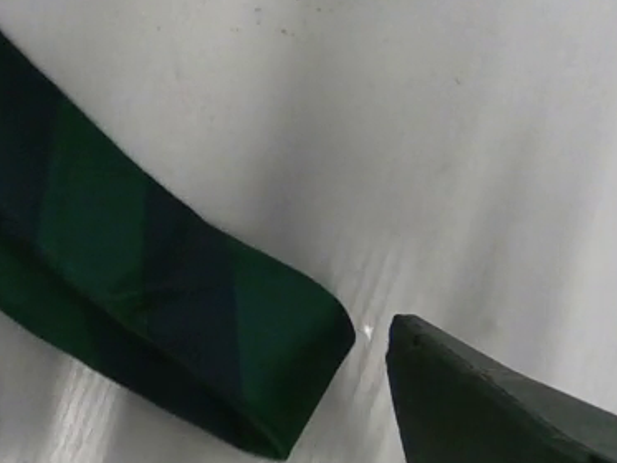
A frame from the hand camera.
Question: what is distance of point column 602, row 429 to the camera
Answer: 3.6 in

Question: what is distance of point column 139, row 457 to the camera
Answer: 7.0 in

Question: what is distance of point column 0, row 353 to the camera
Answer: 6.7 in

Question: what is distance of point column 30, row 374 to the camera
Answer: 6.8 in

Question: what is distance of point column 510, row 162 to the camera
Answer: 7.7 in

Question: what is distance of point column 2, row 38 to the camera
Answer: 6.7 in

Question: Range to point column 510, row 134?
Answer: 7.7 in

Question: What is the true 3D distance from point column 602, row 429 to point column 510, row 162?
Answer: 4.4 in

